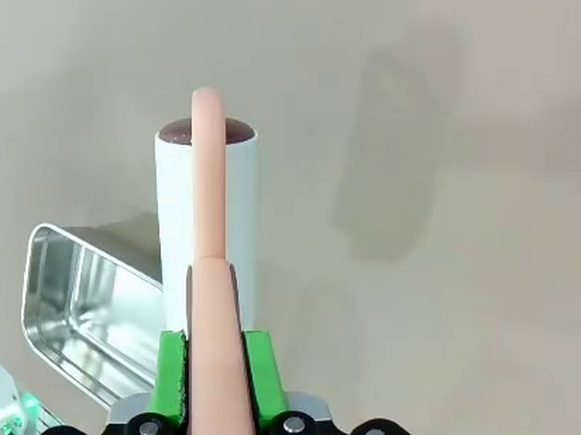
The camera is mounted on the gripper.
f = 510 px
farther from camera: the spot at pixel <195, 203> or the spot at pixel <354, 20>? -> the spot at pixel <354, 20>
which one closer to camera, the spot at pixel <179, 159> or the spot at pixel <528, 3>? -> the spot at pixel <179, 159>
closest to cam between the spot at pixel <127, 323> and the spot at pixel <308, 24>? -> the spot at pixel <308, 24>
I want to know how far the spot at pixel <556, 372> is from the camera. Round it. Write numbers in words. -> eleven inches
